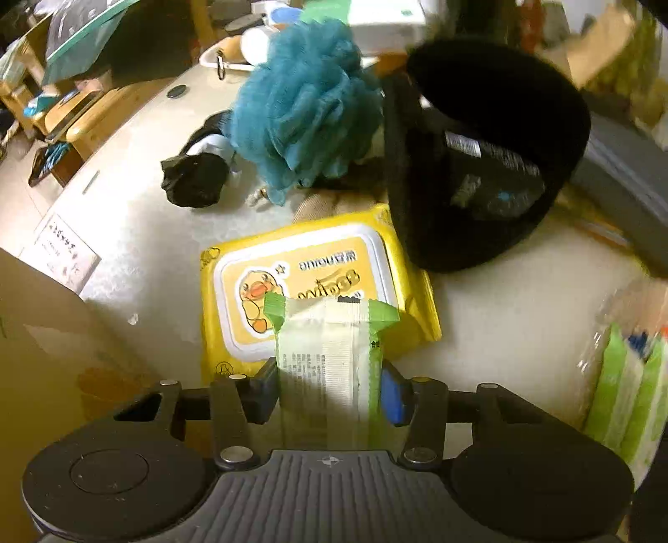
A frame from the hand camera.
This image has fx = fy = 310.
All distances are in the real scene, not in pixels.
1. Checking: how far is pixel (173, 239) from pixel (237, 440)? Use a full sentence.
Measured in 3D, the distance from pixel (173, 239) to pixel (237, 440) is 9.0 in.
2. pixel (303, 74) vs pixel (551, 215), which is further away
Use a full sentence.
Comparing how far pixel (303, 74) and pixel (551, 215) are from the camera, the farther is pixel (551, 215).
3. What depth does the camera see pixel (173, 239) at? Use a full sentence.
The camera sees pixel (173, 239) at a depth of 9.6 in.
